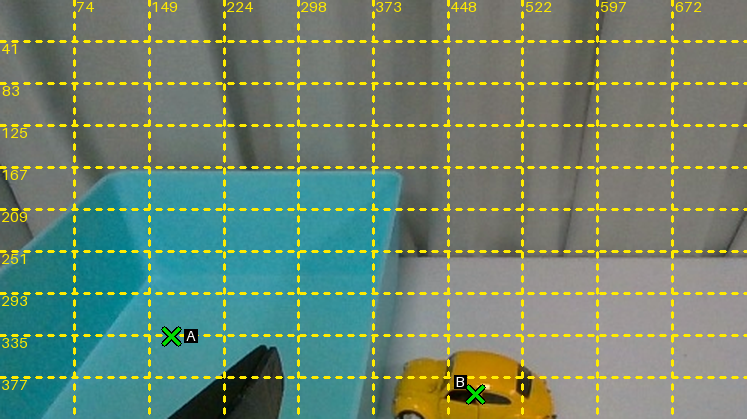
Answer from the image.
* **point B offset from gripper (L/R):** Left by 0.2 centimetres.
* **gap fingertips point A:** 44.7 centimetres.
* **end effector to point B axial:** 20.3 centimetres.
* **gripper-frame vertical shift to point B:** Down by 21.9 centimetres.
